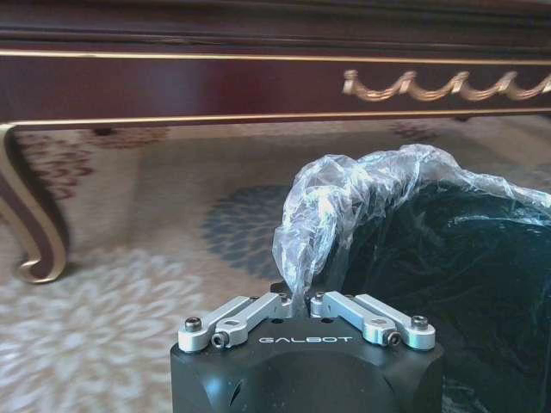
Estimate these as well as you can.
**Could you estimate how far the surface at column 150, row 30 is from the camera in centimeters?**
Along the camera's viewing axis, the surface at column 150, row 30 is 43.4 centimeters out.

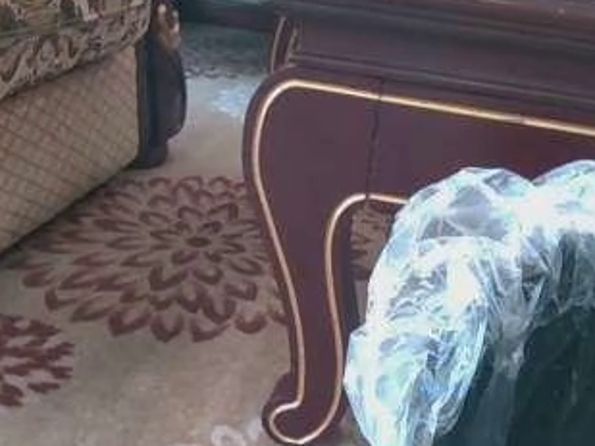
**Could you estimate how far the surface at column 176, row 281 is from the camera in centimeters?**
Along the camera's viewing axis, the surface at column 176, row 281 is 114.0 centimeters out.

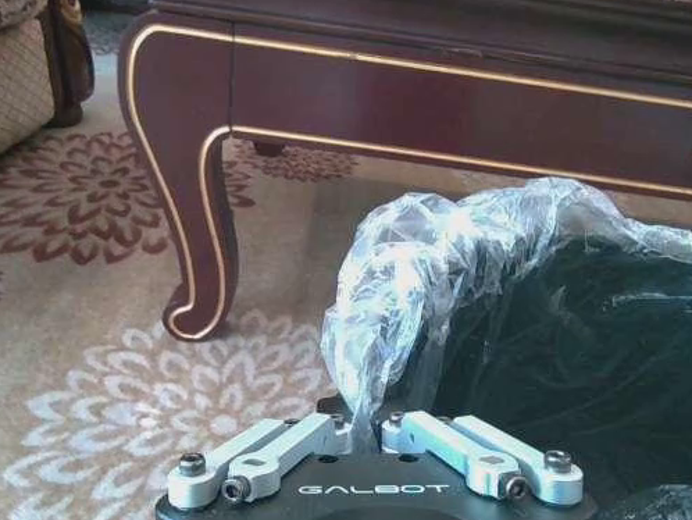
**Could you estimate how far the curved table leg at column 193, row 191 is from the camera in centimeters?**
Along the camera's viewing axis, the curved table leg at column 193, row 191 is 62.7 centimeters out.

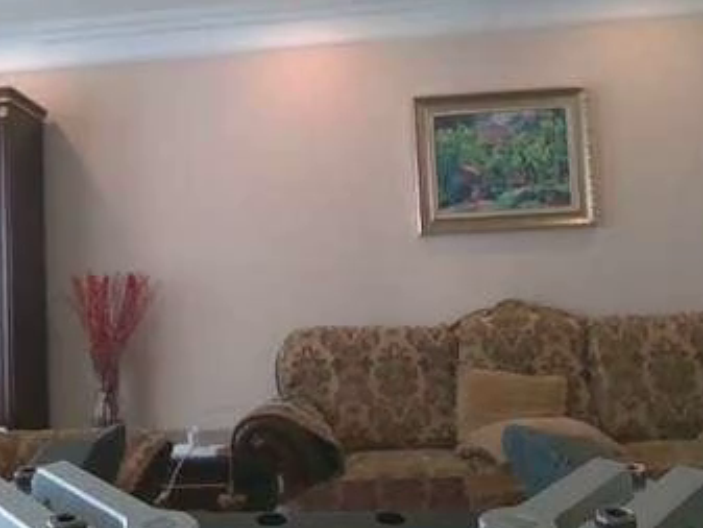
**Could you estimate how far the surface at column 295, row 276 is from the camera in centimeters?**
Along the camera's viewing axis, the surface at column 295, row 276 is 378.3 centimeters out.

